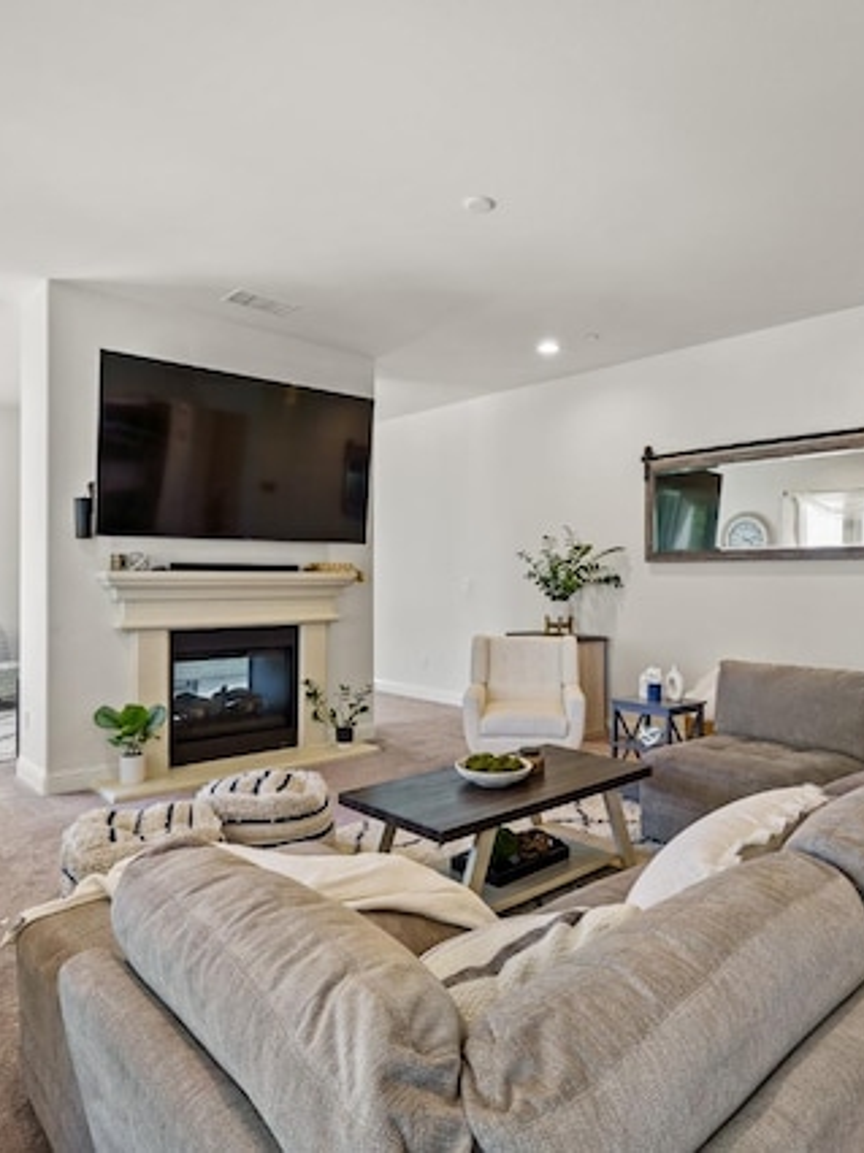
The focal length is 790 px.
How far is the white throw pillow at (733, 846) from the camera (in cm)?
149.8
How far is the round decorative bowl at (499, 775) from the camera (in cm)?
281.4
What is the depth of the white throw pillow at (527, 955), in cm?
114.9
